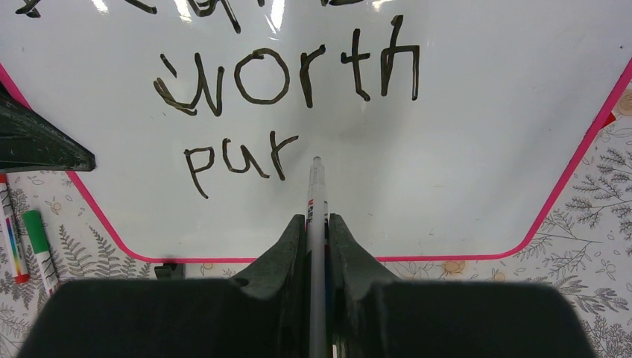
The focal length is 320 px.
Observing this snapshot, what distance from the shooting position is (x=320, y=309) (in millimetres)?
90

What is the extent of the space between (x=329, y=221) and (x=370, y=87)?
86mm

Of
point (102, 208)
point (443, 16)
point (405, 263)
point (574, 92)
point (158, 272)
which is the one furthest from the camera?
point (405, 263)

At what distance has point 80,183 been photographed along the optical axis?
0.754 feet

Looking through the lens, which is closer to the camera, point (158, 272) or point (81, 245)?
point (158, 272)

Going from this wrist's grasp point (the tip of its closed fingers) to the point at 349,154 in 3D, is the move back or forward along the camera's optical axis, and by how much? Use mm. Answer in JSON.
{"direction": "forward", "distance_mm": 63}

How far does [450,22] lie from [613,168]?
27.4cm

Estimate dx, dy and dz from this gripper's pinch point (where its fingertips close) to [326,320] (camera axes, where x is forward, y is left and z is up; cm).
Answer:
(-6.2, -0.3, -1.9)

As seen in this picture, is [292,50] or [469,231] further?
[469,231]

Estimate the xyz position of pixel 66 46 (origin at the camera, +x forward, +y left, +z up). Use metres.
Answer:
(0.170, 0.135, 0.072)

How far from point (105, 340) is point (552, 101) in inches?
9.00

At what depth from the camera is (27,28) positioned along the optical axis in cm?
16.5

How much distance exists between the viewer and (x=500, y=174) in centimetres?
22.2

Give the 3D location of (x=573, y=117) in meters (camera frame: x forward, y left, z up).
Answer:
(0.192, -0.153, 0.039)

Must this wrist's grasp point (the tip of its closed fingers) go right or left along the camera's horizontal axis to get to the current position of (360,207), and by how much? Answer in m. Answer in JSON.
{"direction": "right", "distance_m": 0.032}

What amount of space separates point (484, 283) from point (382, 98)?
165 millimetres

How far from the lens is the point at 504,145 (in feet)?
0.675

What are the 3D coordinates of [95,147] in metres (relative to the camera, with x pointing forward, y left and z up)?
(0.212, 0.148, 0.023)

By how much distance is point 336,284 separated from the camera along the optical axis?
0.079 m

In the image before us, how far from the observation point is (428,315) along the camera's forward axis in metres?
0.032

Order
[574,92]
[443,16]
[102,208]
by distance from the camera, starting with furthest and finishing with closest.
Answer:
[102,208]
[574,92]
[443,16]

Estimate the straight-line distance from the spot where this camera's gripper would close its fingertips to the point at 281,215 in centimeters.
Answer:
10.6

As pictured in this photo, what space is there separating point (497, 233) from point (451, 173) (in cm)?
8.4

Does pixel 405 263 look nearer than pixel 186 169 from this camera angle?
No

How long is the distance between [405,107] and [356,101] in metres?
0.029

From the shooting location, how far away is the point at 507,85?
180 millimetres

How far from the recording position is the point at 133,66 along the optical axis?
6.96 inches
